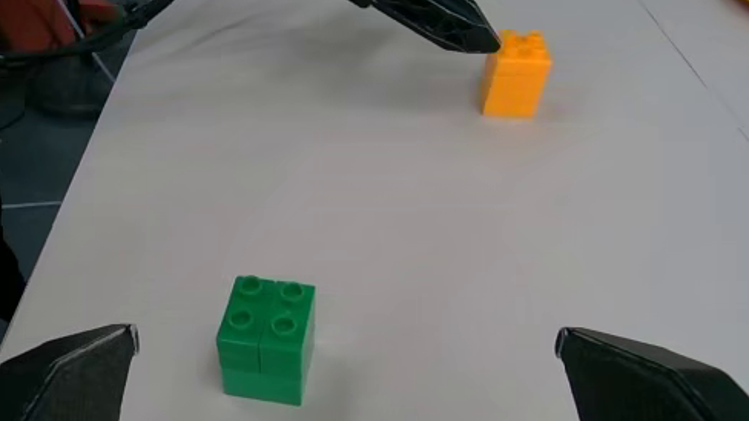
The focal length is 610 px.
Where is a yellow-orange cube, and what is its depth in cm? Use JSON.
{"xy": [514, 72], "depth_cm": 32.6}
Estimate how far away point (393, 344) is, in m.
0.242
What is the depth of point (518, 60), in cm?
32.1
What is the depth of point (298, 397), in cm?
21.8
